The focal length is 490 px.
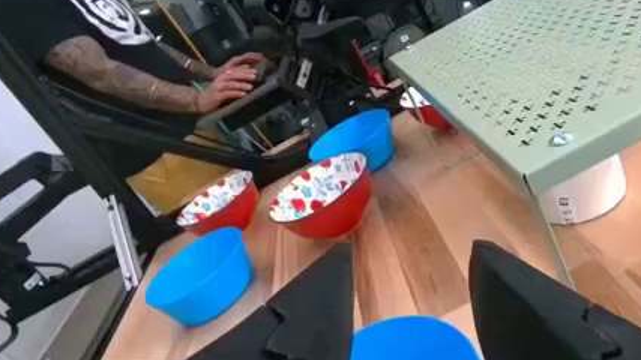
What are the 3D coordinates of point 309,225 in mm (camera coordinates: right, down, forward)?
(-9, 45, 485)

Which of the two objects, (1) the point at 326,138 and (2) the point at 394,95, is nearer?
(1) the point at 326,138

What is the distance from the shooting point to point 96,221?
0.960 meters

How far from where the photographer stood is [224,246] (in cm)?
58.4

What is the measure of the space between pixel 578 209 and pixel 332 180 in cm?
29.6

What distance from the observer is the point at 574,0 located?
0.328 metres

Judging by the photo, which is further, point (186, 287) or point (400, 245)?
point (186, 287)

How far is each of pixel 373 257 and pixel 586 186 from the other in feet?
0.658

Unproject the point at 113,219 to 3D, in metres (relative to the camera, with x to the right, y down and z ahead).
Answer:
(-0.316, 0.061, 0.783)

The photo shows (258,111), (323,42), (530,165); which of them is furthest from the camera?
(258,111)

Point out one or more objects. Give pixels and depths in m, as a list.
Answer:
- white cylindrical post (584, 188): 0.325 m

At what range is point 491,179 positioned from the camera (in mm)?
457

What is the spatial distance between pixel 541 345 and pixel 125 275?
29.83 inches

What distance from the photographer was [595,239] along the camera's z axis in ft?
1.057

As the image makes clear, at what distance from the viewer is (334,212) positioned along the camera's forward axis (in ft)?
1.568

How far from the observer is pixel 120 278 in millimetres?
830

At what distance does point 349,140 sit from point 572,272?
15.72 inches

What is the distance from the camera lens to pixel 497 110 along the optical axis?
250 mm
